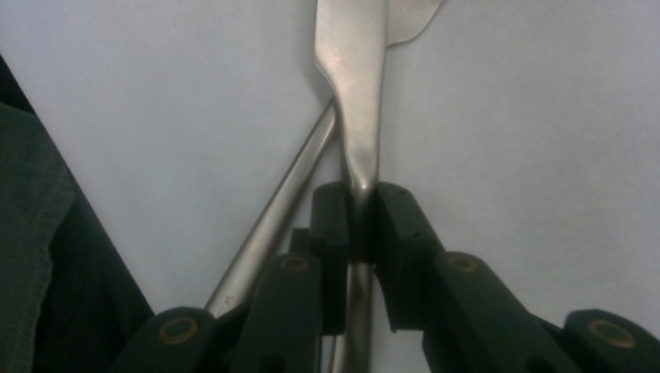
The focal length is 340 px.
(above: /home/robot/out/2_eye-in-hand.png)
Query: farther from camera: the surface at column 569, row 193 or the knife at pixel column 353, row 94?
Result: My answer is the surface at column 569, row 193.
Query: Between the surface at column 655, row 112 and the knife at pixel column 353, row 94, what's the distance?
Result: Roughly 0.102 m in a straight line.
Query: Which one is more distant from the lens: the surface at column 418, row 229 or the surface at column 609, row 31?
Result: The surface at column 609, row 31 sits farther back.
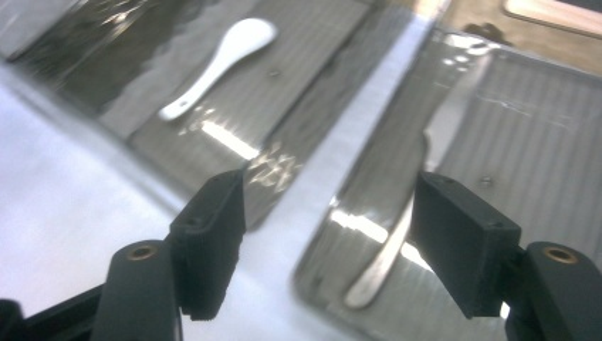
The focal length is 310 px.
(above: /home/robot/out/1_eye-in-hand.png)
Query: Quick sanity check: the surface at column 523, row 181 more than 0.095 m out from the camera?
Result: yes
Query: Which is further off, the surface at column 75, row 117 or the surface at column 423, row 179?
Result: That would be the surface at column 75, row 117.
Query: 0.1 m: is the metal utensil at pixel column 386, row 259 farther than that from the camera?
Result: yes
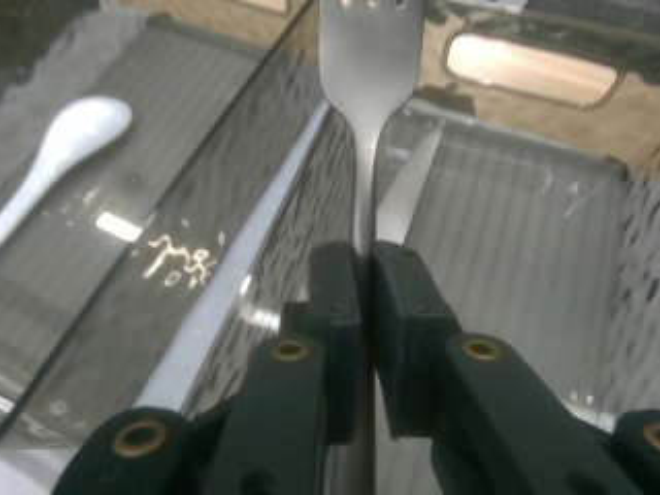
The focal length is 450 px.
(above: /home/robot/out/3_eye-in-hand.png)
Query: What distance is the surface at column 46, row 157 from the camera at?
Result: It's 0.255 m away.
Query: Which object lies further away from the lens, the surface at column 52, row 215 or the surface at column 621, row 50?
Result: That would be the surface at column 52, row 215.
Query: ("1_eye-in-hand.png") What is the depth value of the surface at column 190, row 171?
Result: It's about 0.253 m away.
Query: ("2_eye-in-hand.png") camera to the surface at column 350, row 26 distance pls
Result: Around 0.081 m.
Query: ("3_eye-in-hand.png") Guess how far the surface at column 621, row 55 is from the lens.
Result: Estimated at 0.206 m.
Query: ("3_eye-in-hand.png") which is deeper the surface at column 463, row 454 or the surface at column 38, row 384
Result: The surface at column 38, row 384, it's more distant.
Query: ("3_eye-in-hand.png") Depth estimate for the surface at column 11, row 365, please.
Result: It's about 0.220 m away.
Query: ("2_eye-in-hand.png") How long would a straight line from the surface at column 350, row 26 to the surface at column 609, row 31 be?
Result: 0.087 m or so.
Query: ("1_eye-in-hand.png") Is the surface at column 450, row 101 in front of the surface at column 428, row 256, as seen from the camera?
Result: no
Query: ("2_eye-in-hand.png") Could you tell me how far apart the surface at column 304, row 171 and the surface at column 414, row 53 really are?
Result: 0.053 m or so.
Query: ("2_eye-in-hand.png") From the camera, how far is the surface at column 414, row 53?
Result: Depth: 0.107 m.
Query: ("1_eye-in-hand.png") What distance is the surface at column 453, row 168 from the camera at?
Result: Looks like 0.227 m.
